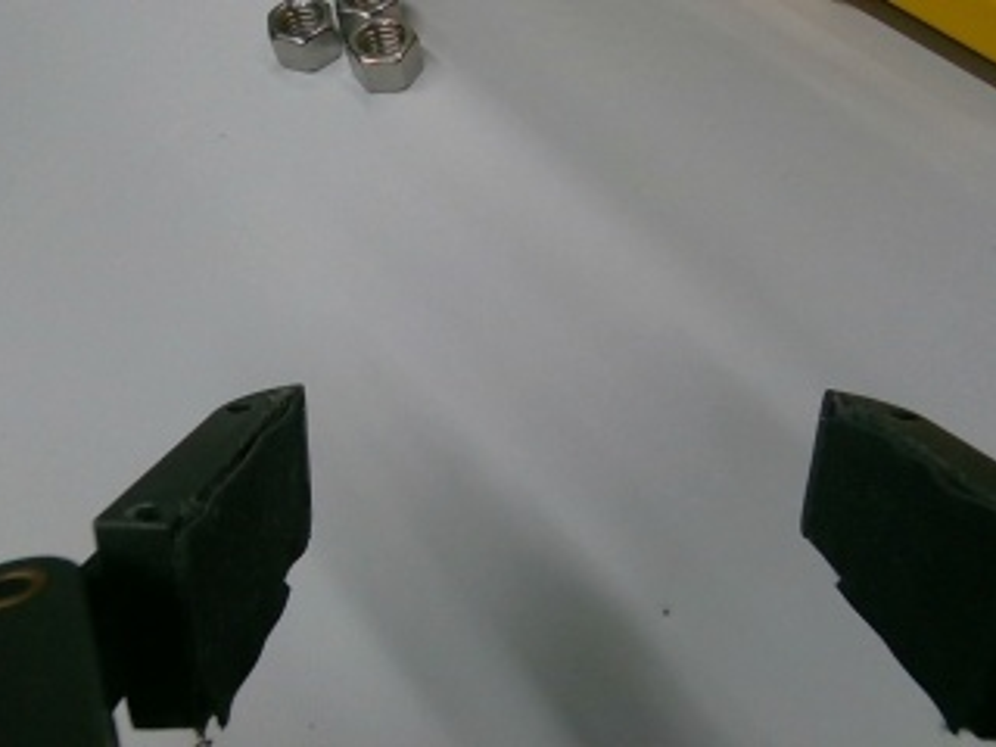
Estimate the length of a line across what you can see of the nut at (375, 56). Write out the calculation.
Real size ≈ 2.2 cm
Edges: (350, 56), (421, 56)
Apparent size = 421 - 350 = 71 px
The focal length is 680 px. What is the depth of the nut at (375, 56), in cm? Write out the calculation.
Depth = focal length × real size / apparent size = 680 × 2.2 / 71 = 21.1 cm
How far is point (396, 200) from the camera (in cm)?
19.3
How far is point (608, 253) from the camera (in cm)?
18.1
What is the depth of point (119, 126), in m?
0.213
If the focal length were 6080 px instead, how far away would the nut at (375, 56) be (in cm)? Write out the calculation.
Depth = focal length × real size / apparent size = 6080 × 2.2 / 71 = 188.4 cm
